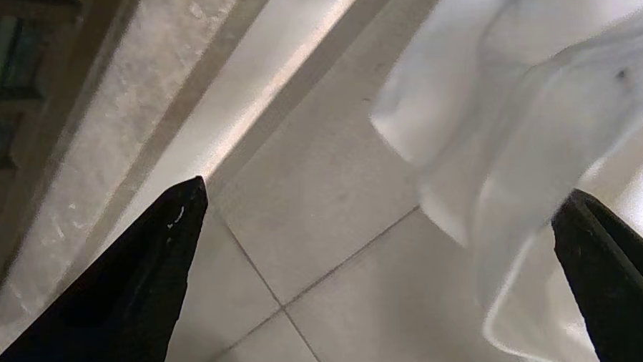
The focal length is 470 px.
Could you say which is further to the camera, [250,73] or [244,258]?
[244,258]

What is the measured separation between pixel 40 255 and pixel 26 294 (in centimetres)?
10.6

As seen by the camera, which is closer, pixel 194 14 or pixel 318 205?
pixel 194 14

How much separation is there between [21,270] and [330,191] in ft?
1.583

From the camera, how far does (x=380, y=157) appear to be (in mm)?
659

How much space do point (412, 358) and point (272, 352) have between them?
277 millimetres

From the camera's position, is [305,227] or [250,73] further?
[305,227]

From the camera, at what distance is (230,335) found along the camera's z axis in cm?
89.5

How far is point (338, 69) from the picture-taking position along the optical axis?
640 millimetres

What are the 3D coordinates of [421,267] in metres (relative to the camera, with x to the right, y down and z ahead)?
(0.141, 0.124, 0.657)

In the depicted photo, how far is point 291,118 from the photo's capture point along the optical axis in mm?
686

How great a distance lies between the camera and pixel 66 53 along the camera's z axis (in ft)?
1.537

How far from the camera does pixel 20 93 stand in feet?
1.591

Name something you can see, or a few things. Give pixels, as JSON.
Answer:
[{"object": "garment", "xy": [559, 80]}]

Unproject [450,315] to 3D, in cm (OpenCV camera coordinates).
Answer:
(18.1, 19.0, 64.8)

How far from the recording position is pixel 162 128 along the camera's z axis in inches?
19.69

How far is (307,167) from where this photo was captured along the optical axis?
0.723m

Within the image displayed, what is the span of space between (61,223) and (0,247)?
106 millimetres
